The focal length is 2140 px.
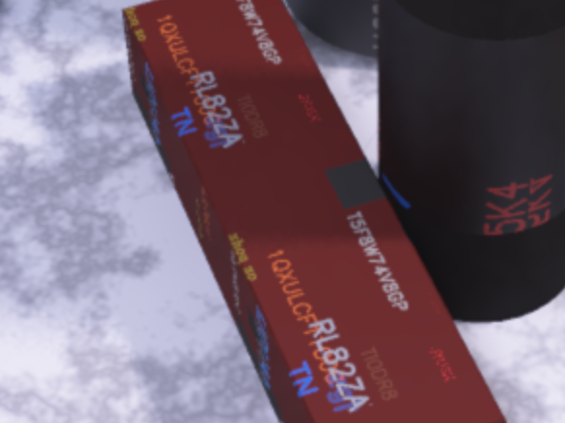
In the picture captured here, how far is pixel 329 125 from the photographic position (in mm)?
621

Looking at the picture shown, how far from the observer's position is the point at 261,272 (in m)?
0.59

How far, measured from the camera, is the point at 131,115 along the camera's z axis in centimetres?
68.0

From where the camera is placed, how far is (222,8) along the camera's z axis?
0.65 meters
